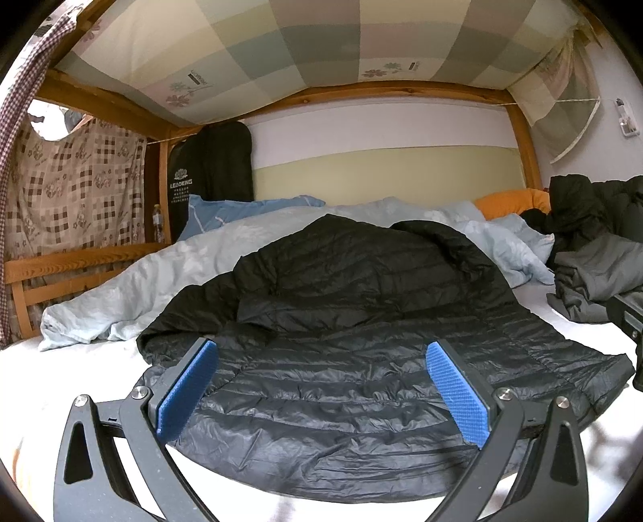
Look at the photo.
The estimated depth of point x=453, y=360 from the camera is 87 millimeters.
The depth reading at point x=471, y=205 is 736 millimeters.
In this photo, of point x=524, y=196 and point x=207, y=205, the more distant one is point x=207, y=205.
